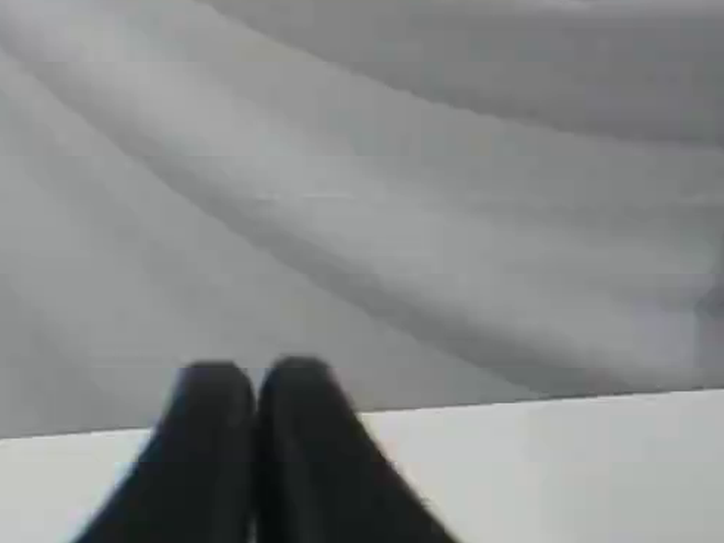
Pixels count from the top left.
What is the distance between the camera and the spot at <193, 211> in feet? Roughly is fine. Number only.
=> 4
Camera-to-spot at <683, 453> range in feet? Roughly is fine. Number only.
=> 2
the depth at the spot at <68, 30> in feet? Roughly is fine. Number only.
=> 4
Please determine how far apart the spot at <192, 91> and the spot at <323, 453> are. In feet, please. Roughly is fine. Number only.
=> 4
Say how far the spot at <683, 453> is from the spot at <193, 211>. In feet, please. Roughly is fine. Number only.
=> 2
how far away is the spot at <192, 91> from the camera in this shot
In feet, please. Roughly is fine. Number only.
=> 4
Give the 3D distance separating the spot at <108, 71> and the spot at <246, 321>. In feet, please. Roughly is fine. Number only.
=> 1
